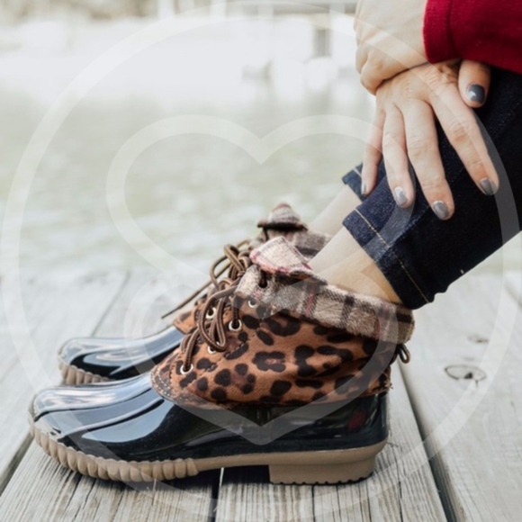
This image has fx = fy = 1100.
The camera's distance to the duck boot located at (246, 386) comes out to 88.1 cm.
The camera's distance to the rolled jean cuff located at (387, 260) comes out to 84.3 cm.
The camera's distance to the plaid fabric cuff located at (320, 296) comes out to 85.8 cm.
The camera's distance to the rubber outsole located at (192, 467) comes out to 91.0 cm.
The camera's distance to the leopard print boot upper located at (283, 339) comes out to 87.7 cm.
